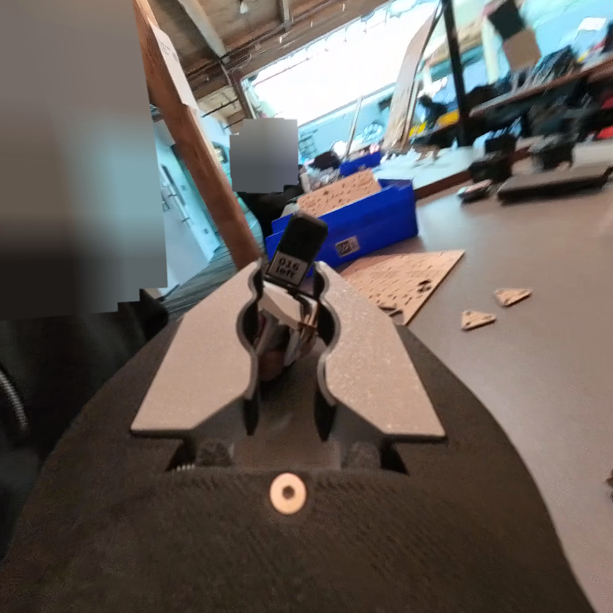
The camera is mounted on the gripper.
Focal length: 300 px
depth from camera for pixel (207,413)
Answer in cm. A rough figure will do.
7 cm.
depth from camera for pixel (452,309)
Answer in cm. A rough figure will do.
32 cm.
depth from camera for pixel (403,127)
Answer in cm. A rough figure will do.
112 cm.
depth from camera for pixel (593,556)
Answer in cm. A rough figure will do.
14 cm.
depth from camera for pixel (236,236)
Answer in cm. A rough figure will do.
197 cm.
